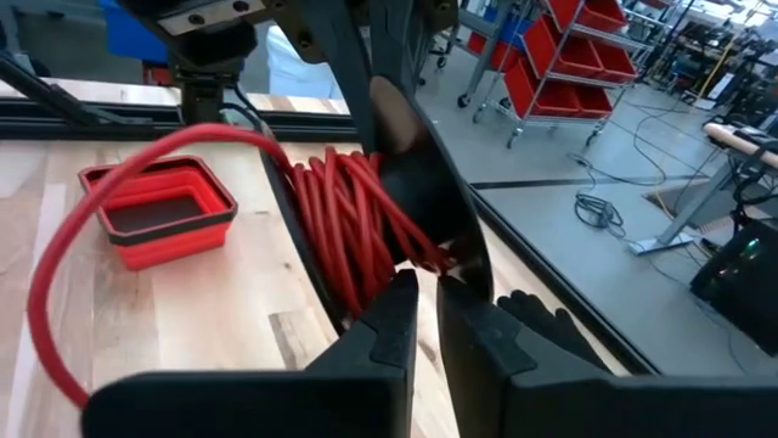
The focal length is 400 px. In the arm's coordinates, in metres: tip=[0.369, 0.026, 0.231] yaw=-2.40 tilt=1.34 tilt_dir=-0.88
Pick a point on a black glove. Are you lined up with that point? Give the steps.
Black glove: at (552, 326)
Spot straight below the gripper: below the picture
Error right in the picture ≈ 0.224 m
Error up in the picture ≈ 0.219 m
Picture right, in the arm's axes = (cos(yaw), sin(yaw)) = (cos(-2.40), sin(-2.40)) = (-0.737, -0.675)
Picture up, in the arm's axes = (-sin(yaw), cos(yaw)) = (0.675, -0.737)
Move = error right × picture right + error up × picture up = 0.224 × (-0.737, -0.675) + 0.219 × (0.675, -0.737) = (-0.017, -0.313) m
New position = tip + move = (0.369, 0.026) + (-0.017, -0.313) = (0.352, -0.287) m
Distance to move = √((-0.017)² + (-0.313)²) = 0.313 m
Lined up (within 0.02 m)? 0.313 ≥ 0.02, so no
